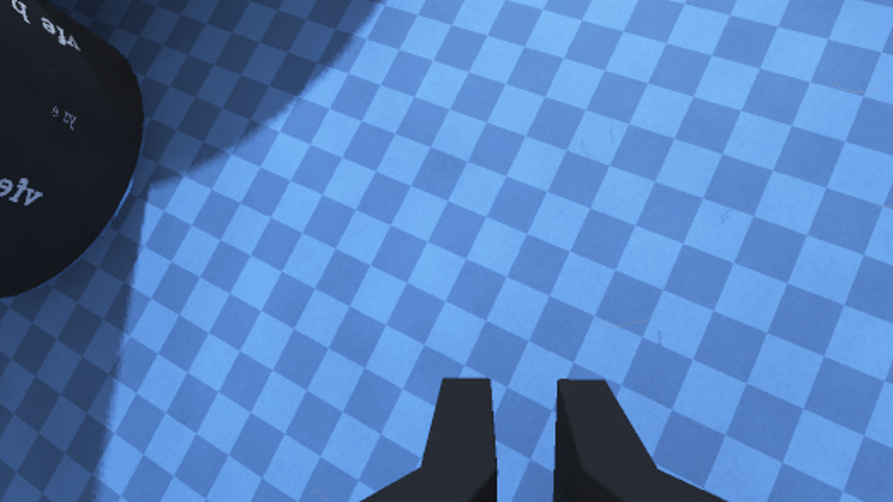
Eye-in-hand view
Relative to the end effector, pixel (100, 376) falls on the left.
From the fingertips, the nearer of pixel (36, 36) and pixel (271, 432) is pixel (271, 432).
Depth-wise, along the approach, pixel (100, 376) lies in front of the fingers by 48 millimetres.
